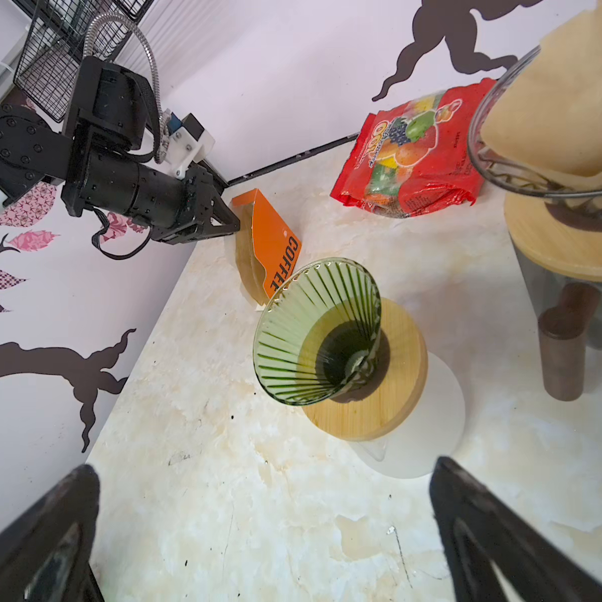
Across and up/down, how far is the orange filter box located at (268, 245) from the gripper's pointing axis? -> right 1.3cm, then down 7.5cm
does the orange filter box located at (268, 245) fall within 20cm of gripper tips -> nope
